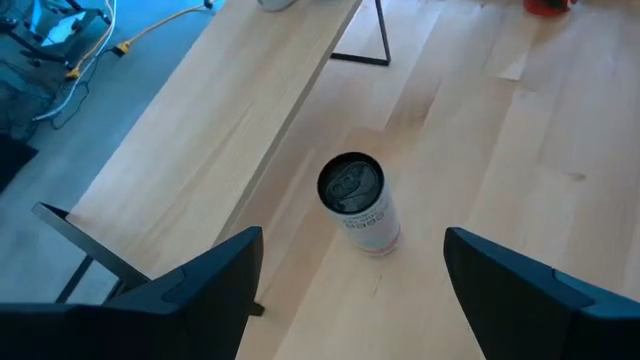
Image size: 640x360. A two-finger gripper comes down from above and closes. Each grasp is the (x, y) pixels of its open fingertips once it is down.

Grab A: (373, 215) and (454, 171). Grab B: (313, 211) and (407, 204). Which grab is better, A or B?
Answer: B

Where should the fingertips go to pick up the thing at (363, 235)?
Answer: [[319, 218], [397, 176]]

